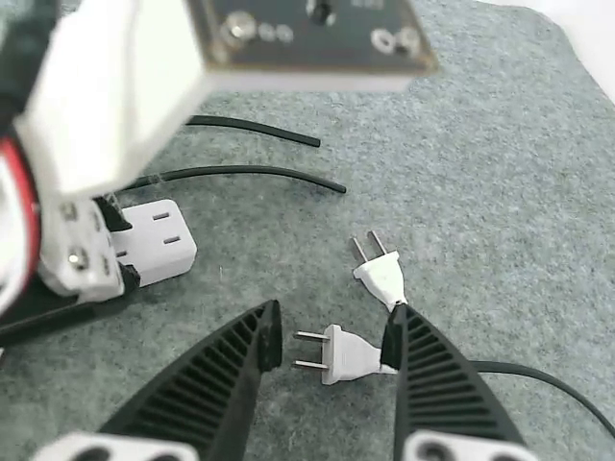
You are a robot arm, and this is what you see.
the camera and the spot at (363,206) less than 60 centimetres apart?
Yes.
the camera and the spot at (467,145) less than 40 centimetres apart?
Yes.
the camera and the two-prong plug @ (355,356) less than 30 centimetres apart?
Yes.
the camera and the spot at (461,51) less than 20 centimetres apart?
No.
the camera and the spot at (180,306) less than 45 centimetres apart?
Yes.
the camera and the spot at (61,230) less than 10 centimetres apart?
Yes.
